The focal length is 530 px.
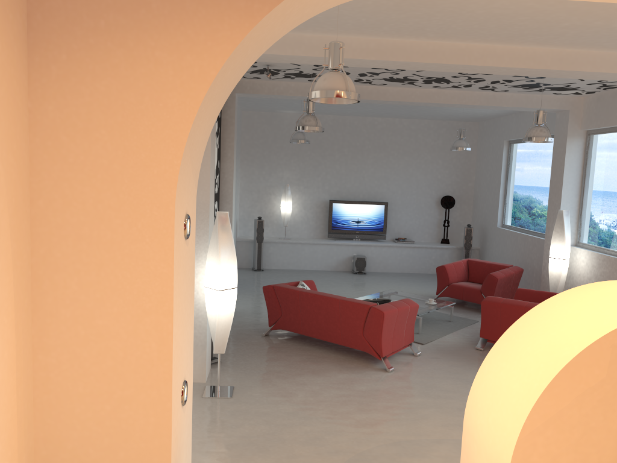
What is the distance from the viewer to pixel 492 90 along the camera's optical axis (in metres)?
7.89

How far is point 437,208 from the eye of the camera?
12633 millimetres

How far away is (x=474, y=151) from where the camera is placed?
12534 millimetres

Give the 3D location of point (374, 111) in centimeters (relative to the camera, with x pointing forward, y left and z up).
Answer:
(1113, -137, 250)

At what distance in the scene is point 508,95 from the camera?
8.12m

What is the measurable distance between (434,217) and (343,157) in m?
2.58

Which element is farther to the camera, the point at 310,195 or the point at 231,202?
the point at 310,195

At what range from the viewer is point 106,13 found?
1.81m

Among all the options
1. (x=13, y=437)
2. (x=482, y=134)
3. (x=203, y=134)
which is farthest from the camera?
(x=482, y=134)

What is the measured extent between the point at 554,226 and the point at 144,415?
7490 millimetres

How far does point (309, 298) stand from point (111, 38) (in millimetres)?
4925

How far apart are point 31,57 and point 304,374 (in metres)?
4.62

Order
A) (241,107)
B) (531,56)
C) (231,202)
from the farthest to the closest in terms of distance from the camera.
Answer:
1. (241,107)
2. (231,202)
3. (531,56)

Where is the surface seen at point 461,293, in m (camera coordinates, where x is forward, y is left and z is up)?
(8.97, -2.56, -1.04)

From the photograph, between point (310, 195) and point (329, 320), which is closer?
point (329, 320)

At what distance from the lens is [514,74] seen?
18.5 feet

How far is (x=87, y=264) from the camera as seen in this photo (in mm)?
1904

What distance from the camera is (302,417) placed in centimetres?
480

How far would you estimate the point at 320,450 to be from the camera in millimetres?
4235

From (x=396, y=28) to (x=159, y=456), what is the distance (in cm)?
410

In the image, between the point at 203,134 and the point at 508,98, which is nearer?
the point at 203,134

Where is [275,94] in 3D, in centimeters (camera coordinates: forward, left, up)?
(792, 49, 203)

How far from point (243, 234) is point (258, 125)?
2527mm
